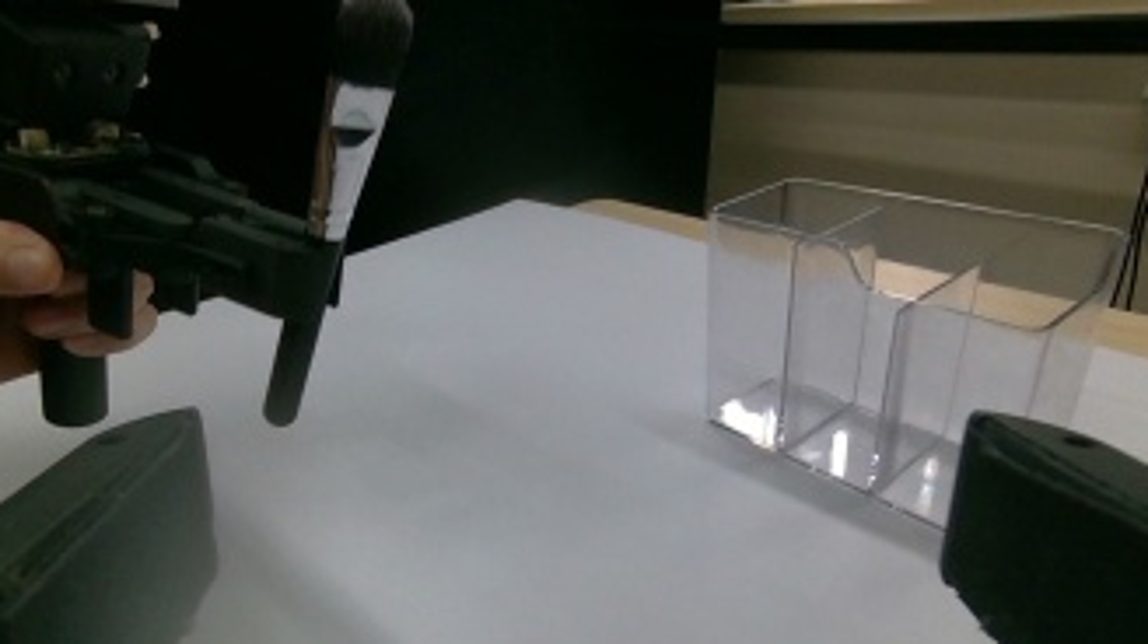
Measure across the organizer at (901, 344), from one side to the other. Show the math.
Actual span ≈ 11.6 cm
Opposite edges: (876, 496), (924, 199)
Apparent span = √((924 - 876)² + (496 - 199)²) = 301 px
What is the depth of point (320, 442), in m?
0.375
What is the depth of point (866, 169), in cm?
154.9
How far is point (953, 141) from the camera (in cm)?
139.9
